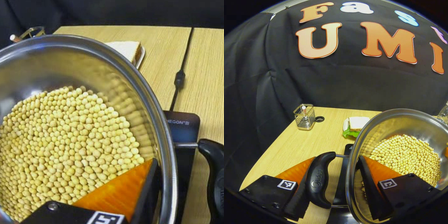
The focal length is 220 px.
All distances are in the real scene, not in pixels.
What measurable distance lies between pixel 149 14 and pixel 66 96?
45.8cm

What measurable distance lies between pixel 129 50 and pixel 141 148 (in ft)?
0.97

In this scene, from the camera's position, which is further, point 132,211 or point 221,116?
point 221,116

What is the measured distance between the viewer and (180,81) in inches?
13.84

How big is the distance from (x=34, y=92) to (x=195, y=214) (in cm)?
25.8

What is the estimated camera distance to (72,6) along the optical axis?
605 millimetres

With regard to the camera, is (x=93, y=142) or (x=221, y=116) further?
(x=221, y=116)

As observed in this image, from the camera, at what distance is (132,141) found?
0.19 m

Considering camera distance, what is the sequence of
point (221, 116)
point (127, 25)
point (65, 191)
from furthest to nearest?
point (127, 25), point (221, 116), point (65, 191)

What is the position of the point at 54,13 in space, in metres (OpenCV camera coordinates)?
(-0.229, -0.359, 0.648)

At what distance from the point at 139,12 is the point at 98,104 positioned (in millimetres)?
468

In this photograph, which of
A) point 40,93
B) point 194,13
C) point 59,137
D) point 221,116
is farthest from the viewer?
point 194,13

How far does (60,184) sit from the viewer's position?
0.18m

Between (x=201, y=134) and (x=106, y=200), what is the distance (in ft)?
0.79

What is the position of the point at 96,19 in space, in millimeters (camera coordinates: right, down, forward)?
(-68, -328, 626)

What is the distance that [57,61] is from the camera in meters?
0.22

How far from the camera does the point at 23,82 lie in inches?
9.46

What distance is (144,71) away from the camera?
0.42m

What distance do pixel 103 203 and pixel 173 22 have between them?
0.59m

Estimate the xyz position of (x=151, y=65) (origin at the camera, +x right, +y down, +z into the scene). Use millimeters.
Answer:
(81, -110, 425)

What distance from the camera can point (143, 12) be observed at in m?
0.55

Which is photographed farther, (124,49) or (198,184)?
(124,49)

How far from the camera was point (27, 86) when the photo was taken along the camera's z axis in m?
0.24
